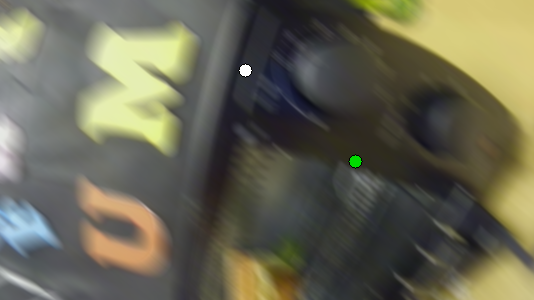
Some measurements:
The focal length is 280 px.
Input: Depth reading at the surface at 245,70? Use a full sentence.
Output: From the viewpoint of this photo, the surface at 245,70 is 105 mm away.
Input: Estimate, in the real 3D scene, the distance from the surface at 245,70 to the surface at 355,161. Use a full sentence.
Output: The distance of the surface at 245,70 from the surface at 355,161 is about 63 mm.
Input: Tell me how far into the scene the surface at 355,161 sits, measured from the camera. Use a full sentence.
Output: In camera coordinates, the surface at 355,161 has a depth of 118 mm.
